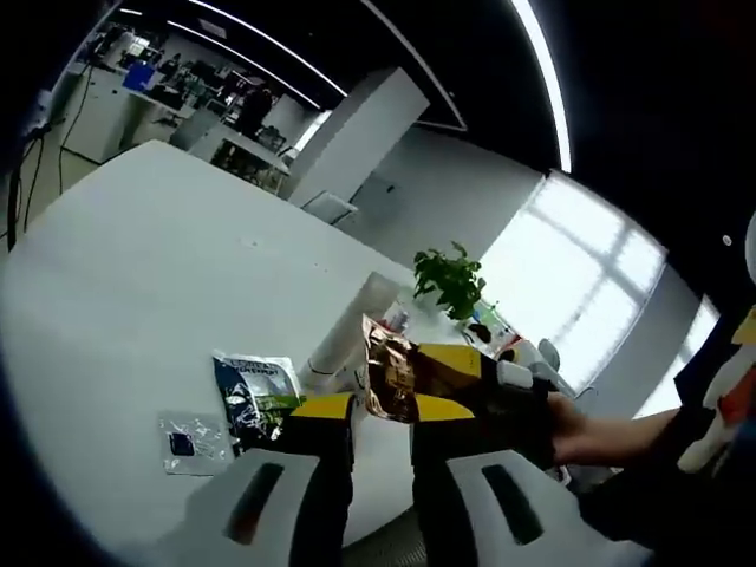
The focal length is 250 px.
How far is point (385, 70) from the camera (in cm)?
237.6
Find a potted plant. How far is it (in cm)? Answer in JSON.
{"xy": [450, 278], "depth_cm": 104.0}
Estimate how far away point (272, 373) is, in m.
0.288
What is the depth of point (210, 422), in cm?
17.3
